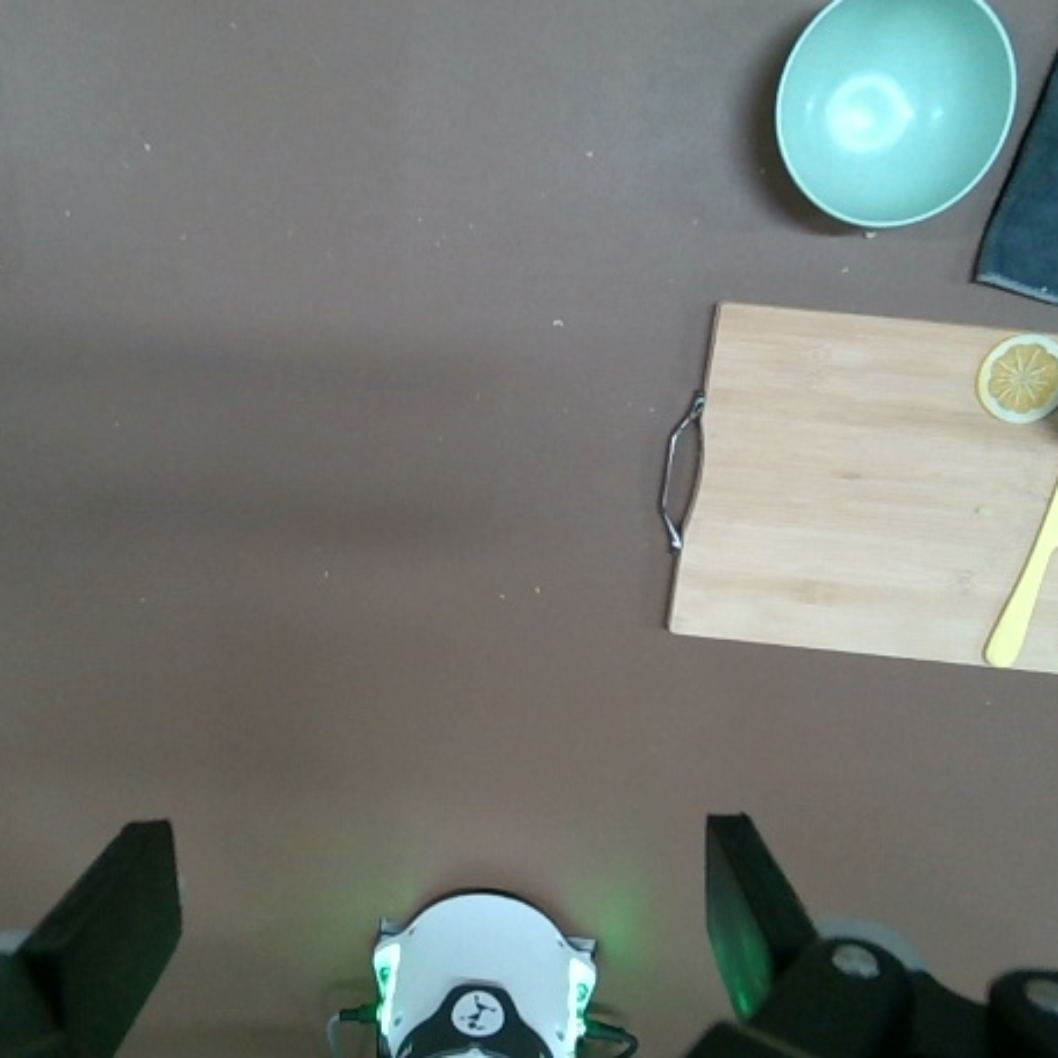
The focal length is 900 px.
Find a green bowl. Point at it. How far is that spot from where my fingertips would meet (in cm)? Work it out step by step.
Where the fingertips would meet: pixel (443, 831), depth ≈ 16.4 cm
Green bowl: pixel (898, 82), depth ≈ 54.2 cm
Ahead = object depth − fingertip depth = 54.2 − 16.4 = 37.8 cm
Right of the fingertips ≈ 25.1 cm
Down from the fingertips ≈ -31.6 cm
Straight-line distance = √(ahead² + right² + down²) = √(37.8² + 25.1² + (-31.6)²) = 55.3 cm
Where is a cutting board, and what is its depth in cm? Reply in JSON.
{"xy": [866, 510], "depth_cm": 62.2}
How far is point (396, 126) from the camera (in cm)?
57.7
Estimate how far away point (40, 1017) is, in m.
0.097
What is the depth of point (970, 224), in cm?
57.5
